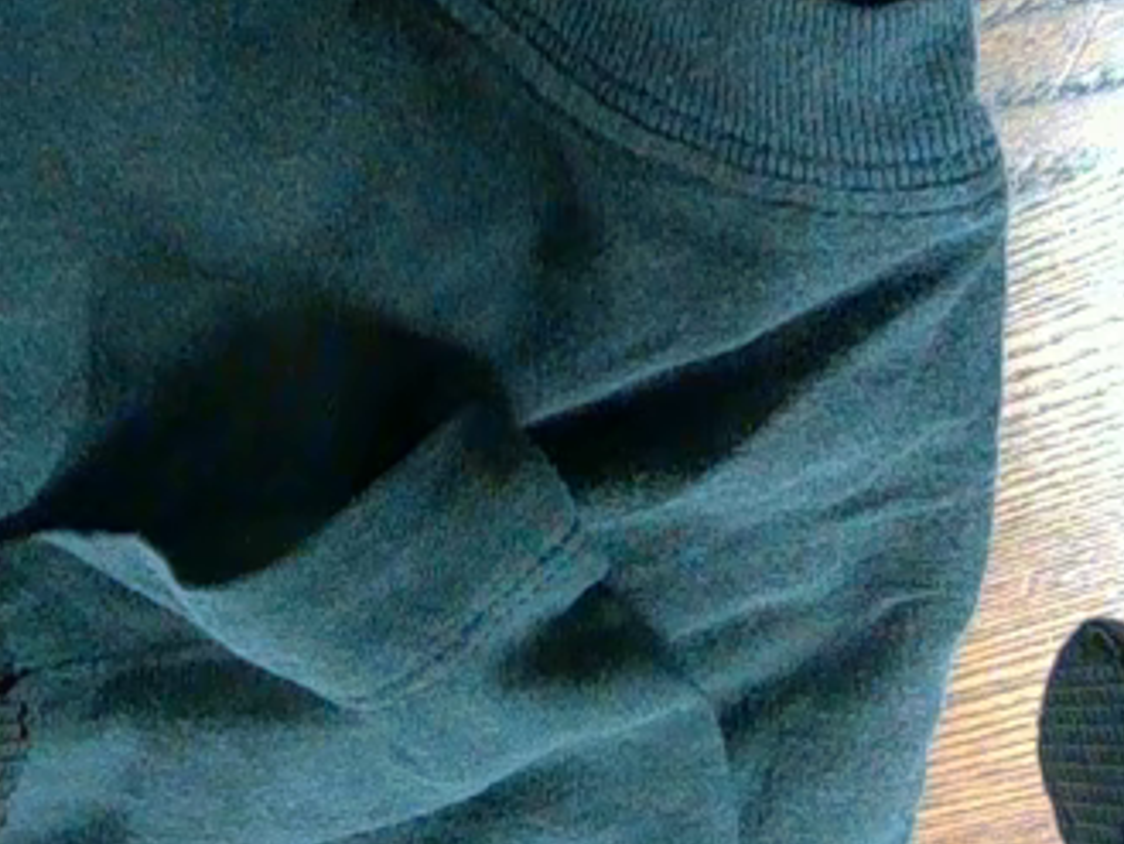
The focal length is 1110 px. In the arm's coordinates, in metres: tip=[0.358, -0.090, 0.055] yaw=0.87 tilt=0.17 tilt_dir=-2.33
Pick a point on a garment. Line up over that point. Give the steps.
Garment: at (189, 237)
Spot straight below the gripper: (605, 369)
Gap right in the image ≈ -0.056 m
Gap up in the image ≈ 0.014 m
Image right, in the arm's axes = (cos(yaw), sin(yaw)) = (cos(0.87), sin(0.87)) = (0.645, 0.764)
Image up, in the arm's axes = (-sin(yaw), cos(yaw)) = (-0.764, 0.645)
Move = gap right × image right + gap up × image up = -0.056 × (0.645, 0.764) + 0.014 × (-0.764, 0.645) = (-0.047, -0.034) m
New position = tip + move = (0.358, -0.090) + (-0.047, -0.034) = (0.311, -0.124) m
Distance to move = √((-0.047)² + (-0.034)²) = 0.058 m
Lined up already (within 0.02 m)? 0.058 ≥ 0.02, so no
